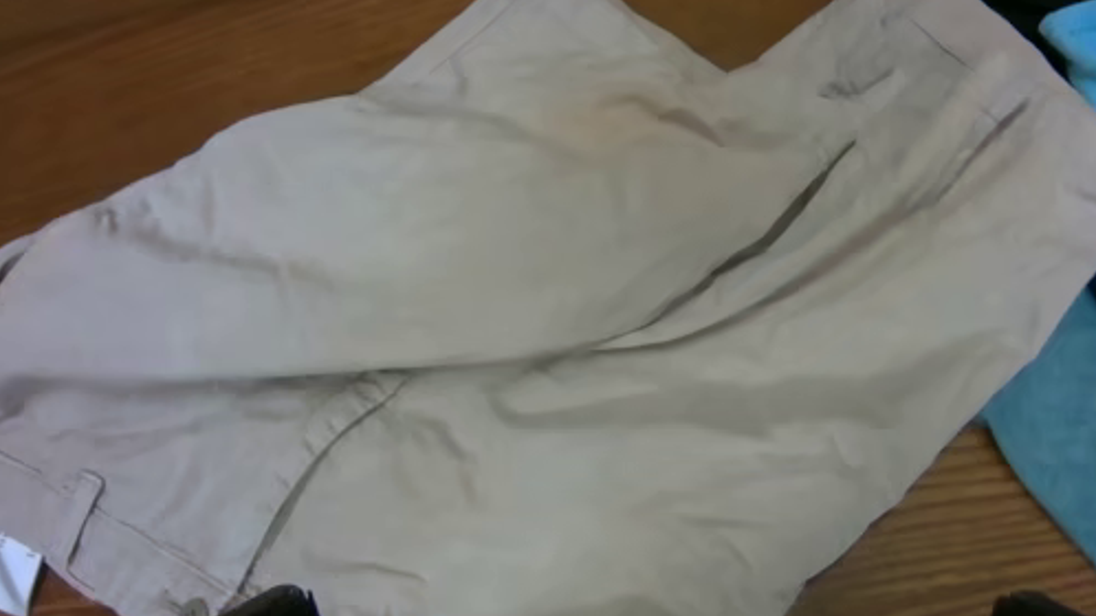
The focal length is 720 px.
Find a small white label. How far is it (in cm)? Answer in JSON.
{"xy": [14, 564], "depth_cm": 39.6}
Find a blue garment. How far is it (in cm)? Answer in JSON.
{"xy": [1077, 421], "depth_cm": 34.3}
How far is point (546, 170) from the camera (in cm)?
41.9
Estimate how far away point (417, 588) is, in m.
0.373
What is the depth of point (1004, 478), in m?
0.355
